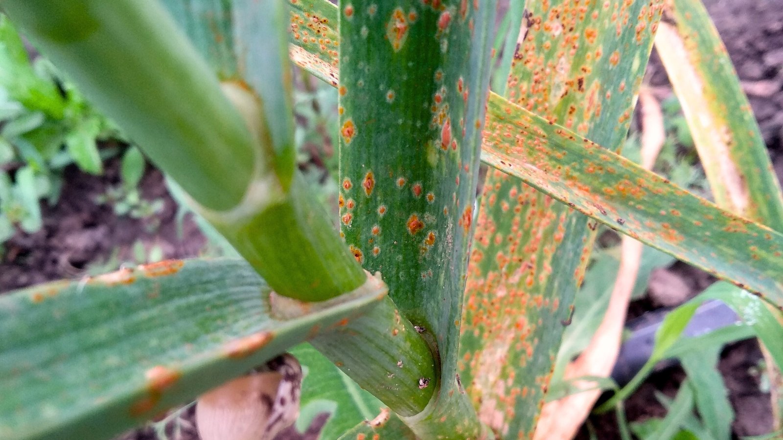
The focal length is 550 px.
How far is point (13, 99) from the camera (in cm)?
22.8
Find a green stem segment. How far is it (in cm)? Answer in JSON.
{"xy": [383, 357], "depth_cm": 6.3}
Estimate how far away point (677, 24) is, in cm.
12.5
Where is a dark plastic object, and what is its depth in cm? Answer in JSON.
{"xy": [648, 336], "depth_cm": 18.5}
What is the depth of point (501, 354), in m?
0.114
